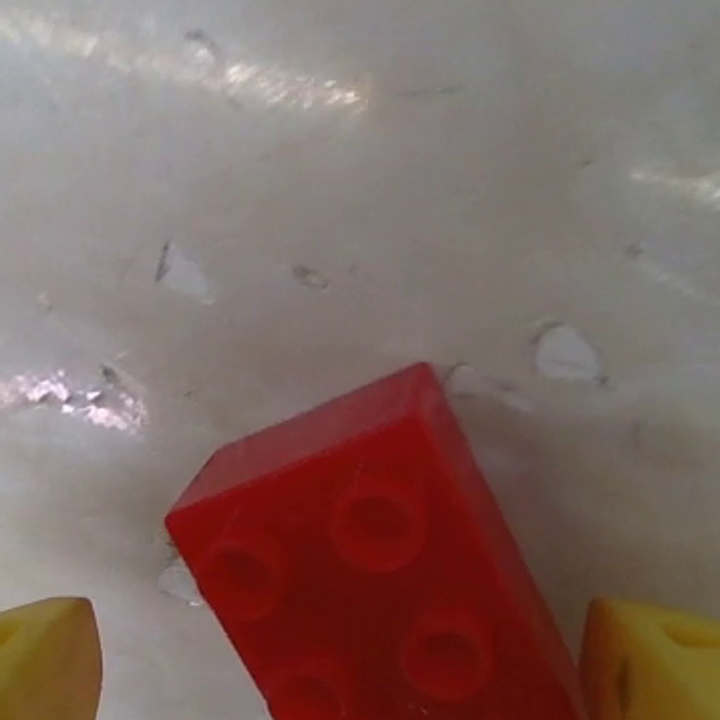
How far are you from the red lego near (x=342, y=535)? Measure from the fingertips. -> 2.0 cm in a straight line.
